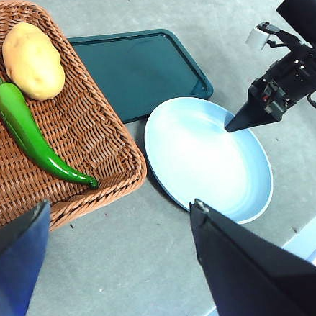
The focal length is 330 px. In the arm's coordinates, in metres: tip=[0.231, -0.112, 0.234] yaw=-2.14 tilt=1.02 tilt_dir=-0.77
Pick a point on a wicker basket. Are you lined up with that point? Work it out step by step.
Wicker basket: pixel (94, 137)
Spot straight below the gripper: (48, 311)
Gap right in the image ≈ 0.026 m
Gap up in the image ≈ 0.178 m
Image right, in the arm's axes = (cos(yaw), sin(yaw)) = (cos(-2.14), sin(-2.14)) = (-0.539, -0.842)
Image up, in the arm's axes = (-sin(yaw), cos(yaw)) = (0.842, -0.539)
Move = gap right × image right + gap up × image up = 0.026 × (-0.539, -0.842) + 0.178 × (0.842, -0.539) = (0.136, -0.118) m
Target = tip + move = (0.231, -0.112) + (0.136, -0.118) = (0.367, -0.230) m
Distance to move = √(0.136² + (-0.118)²) = 0.180 m
Lined up (within 0.02 m)? 0.180 ≥ 0.02, so no
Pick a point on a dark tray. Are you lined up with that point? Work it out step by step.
Dark tray: pixel (137, 66)
Spot straight below the gripper: (48, 311)
Gap right in the image ≈ 0.096 m
Gap up in the image ≈ 0.360 m
Image right, in the arm's axes = (cos(yaw), sin(yaw)) = (cos(-2.14), sin(-2.14)) = (-0.539, -0.842)
Image up, in the arm's axes = (-sin(yaw), cos(yaw)) = (0.842, -0.539)
Move = gap right × image right + gap up × image up = 0.096 × (-0.539, -0.842) + 0.360 × (0.842, -0.539) = (0.251, -0.275) m
Target = tip + move = (0.231, -0.112) + (0.251, -0.275) = (0.482, -0.387) m
Distance to move = √(0.251² + (-0.275)²) = 0.372 m
Lined up (within 0.02 m)? 0.372 ≥ 0.02, so no
